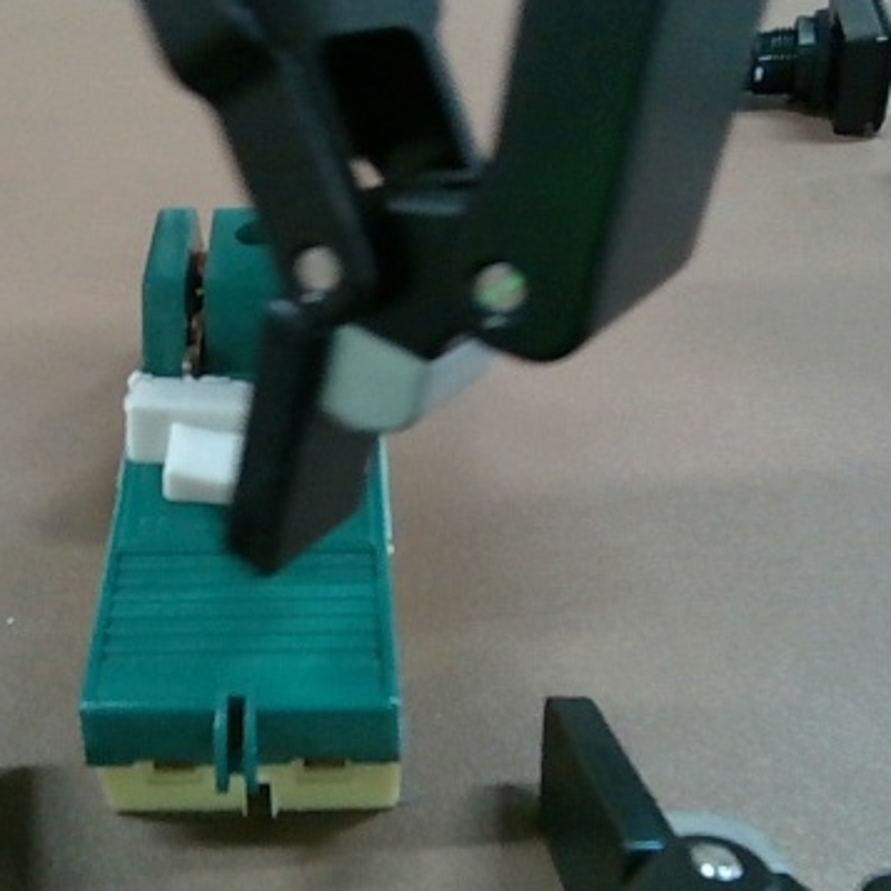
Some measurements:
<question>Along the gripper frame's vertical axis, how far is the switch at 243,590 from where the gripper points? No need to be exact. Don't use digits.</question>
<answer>Up three centimetres.</answer>
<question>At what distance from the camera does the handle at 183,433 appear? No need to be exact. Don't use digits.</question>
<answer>Fourteen centimetres.</answer>
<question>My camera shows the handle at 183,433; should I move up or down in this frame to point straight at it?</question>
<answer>Up.</answer>
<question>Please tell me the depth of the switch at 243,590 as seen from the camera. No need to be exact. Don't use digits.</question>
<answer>Fourteen centimetres.</answer>
